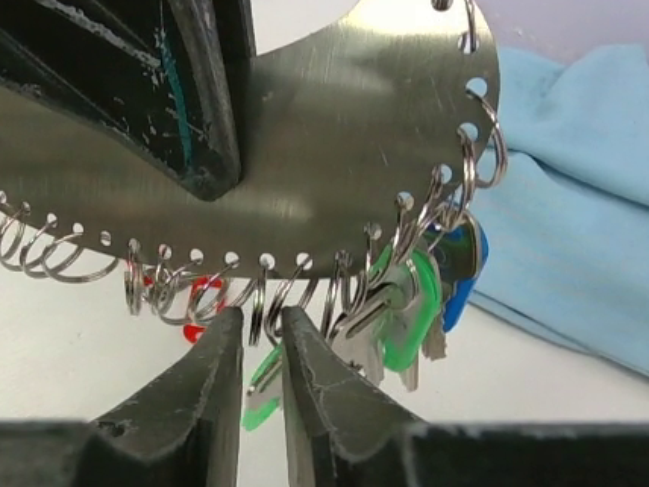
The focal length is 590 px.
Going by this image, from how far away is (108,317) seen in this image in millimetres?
345

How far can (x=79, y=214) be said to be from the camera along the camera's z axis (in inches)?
6.11

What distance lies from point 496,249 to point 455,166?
287mm

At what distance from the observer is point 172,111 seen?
122 mm

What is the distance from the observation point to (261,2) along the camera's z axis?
639mm

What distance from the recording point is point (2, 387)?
30.5cm

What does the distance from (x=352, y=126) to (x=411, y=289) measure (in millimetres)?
40

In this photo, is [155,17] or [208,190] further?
[208,190]

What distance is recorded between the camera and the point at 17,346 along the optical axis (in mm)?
323

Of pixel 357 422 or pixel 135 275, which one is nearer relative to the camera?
pixel 357 422

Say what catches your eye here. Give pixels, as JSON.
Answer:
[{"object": "keyring", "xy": [300, 141]}, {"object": "green-tagged key", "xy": [266, 404]}]

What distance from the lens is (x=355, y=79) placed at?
0.13 meters

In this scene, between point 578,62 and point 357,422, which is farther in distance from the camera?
point 578,62

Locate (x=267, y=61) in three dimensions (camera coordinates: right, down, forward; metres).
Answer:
(-0.013, -0.040, 0.131)

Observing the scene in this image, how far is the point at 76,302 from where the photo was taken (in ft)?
1.14

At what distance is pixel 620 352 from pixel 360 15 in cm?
32.8

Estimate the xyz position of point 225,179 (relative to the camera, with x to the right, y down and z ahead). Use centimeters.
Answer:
(-2.3, -1.5, 13.5)
